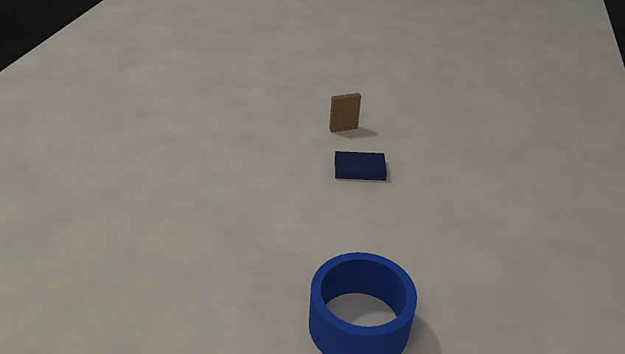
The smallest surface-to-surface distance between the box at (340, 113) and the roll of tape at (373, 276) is 26.7 cm.
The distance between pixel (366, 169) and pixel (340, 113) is 10.2 cm.
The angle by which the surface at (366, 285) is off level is 90°.
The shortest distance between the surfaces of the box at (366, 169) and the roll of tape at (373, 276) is 16.8 cm.
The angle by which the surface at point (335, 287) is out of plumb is 0°.
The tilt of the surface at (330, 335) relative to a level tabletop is 90°.
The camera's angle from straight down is 51°.
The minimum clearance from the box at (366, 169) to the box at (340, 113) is 5.8 cm.
